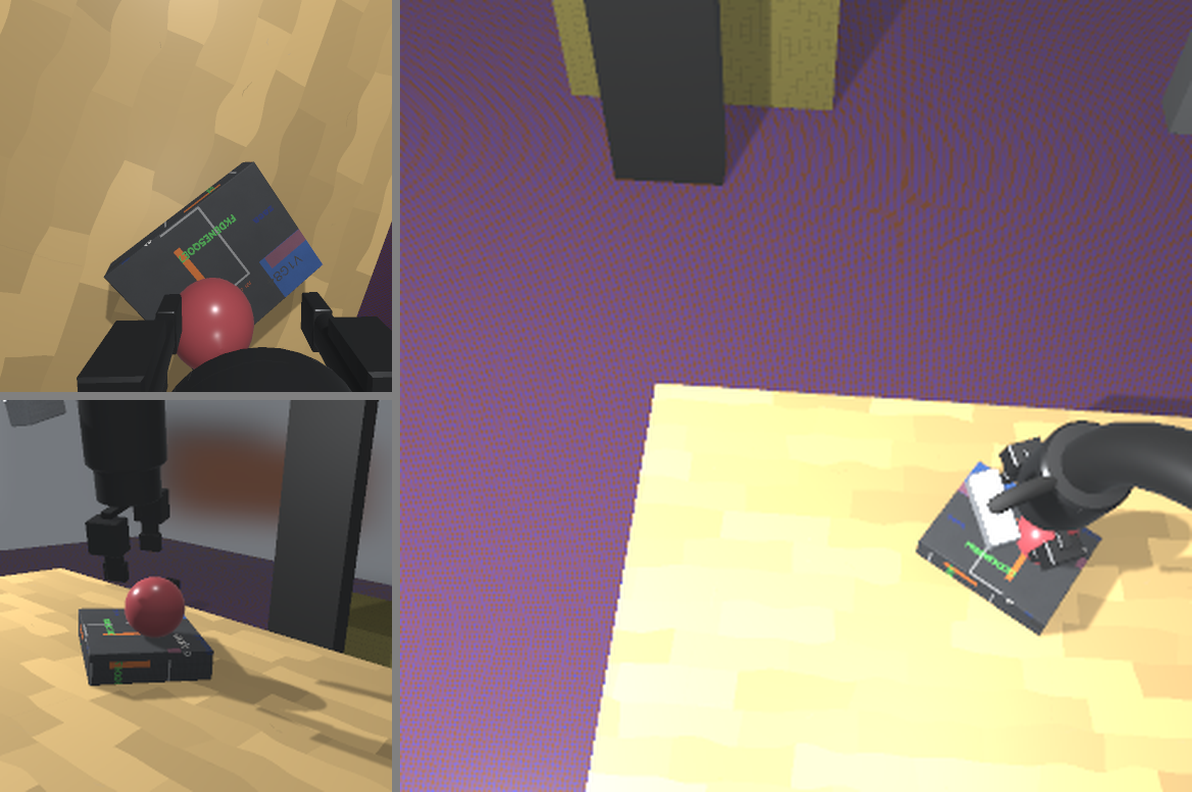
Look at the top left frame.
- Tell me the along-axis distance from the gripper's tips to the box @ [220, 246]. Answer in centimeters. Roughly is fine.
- around 6 centimeters
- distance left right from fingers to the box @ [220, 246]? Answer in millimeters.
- left by 11 millimeters
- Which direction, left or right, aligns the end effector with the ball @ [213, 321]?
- left
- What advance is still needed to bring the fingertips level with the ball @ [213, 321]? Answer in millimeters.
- around 10 millimeters
